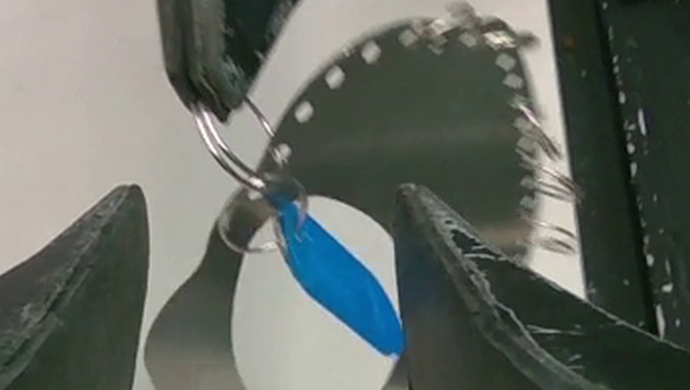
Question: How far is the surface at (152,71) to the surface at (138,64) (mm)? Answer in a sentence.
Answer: In the real scene, the surface at (152,71) and the surface at (138,64) are separated by 18 millimeters, point to point.

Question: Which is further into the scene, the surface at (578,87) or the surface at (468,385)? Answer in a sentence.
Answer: Between the surface at (578,87) and the surface at (468,385), the greater distance from the camera belongs to the surface at (578,87).

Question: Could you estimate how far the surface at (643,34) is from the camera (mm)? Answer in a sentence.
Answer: From where the picture was taken, the surface at (643,34) is about 523 millimeters away.

